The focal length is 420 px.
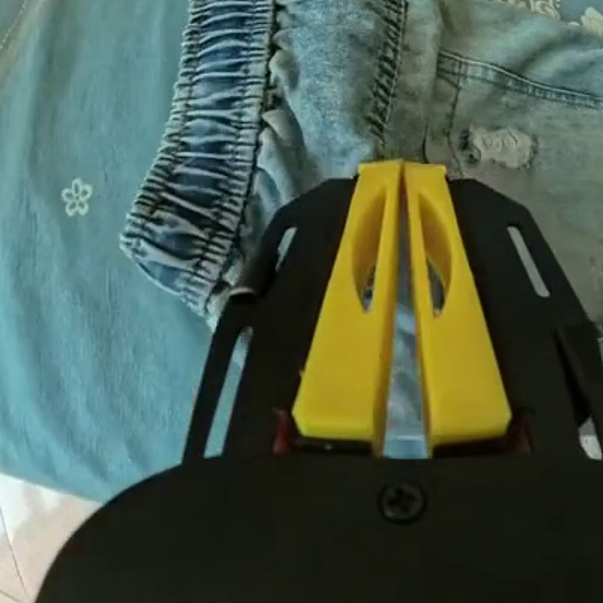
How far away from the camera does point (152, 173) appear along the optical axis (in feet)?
0.74

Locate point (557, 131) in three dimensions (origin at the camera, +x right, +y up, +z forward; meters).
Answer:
(0.173, 0.111, 0.234)

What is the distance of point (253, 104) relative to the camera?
0.677 ft

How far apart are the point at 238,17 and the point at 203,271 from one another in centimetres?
14.2

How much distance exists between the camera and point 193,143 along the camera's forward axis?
0.22 meters

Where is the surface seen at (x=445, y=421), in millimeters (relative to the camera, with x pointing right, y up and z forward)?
(22, -21, 67)

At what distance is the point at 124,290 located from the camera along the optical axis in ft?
0.88

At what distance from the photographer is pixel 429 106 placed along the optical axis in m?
0.22

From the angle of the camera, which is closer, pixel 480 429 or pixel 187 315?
pixel 480 429

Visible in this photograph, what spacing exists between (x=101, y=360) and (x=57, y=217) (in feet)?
0.32

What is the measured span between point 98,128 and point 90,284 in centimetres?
10.6

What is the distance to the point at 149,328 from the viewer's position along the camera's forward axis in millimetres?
266

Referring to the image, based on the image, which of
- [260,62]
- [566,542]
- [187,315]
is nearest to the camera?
[566,542]

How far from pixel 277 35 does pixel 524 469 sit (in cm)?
23.0

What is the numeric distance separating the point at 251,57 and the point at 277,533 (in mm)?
220

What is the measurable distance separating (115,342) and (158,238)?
0.288ft

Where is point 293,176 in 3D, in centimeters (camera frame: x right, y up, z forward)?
(-0.5, 6.2, 21.0)

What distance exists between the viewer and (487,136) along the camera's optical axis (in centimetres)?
23.2

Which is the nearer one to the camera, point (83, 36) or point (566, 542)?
point (566, 542)

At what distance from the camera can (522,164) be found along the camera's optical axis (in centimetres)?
23.0

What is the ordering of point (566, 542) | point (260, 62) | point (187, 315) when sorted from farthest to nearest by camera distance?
point (187, 315) → point (260, 62) → point (566, 542)

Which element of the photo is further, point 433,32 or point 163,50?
point 163,50

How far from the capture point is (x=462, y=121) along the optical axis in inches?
9.15
